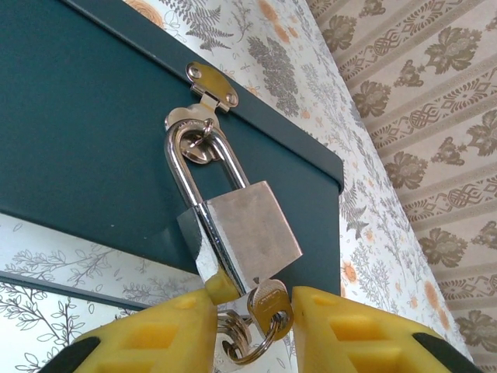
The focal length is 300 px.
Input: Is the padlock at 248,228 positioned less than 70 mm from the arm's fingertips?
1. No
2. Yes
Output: 2.
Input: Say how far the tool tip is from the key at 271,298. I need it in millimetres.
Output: 10 mm
